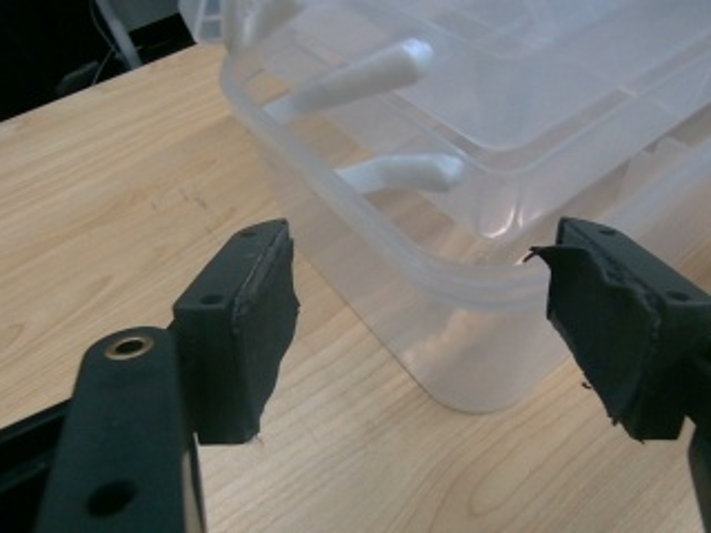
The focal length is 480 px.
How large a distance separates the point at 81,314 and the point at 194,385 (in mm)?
239

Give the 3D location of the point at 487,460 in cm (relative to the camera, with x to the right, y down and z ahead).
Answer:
(5.6, 8.1, 19.7)

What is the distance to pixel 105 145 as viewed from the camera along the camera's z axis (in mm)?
386

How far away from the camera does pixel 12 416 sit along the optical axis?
244 millimetres

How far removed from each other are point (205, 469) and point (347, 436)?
0.206 ft

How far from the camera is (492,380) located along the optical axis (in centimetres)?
19.1

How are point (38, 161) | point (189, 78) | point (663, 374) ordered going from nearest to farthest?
point (663, 374)
point (38, 161)
point (189, 78)

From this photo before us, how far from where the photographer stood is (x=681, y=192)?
0.525 feet

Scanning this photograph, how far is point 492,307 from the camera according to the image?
13.9cm

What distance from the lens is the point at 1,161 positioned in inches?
15.36

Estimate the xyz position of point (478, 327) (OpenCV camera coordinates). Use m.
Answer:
(0.044, 0.022, 0.167)

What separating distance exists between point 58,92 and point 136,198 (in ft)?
5.962

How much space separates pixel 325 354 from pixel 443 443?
0.071 metres

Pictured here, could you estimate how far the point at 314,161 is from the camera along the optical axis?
0.594 ft

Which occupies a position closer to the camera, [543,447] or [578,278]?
[578,278]

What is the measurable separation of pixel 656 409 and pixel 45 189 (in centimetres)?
39.9

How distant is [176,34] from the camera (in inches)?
75.55

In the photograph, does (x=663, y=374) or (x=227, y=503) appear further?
(x=227, y=503)

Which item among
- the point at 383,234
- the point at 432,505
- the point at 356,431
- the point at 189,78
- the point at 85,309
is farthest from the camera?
the point at 189,78

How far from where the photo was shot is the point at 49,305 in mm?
287

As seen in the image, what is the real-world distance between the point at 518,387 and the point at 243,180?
0.744 feet

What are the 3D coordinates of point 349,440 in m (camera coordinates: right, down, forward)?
(-0.002, 0.077, 0.212)

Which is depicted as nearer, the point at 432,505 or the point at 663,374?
the point at 663,374
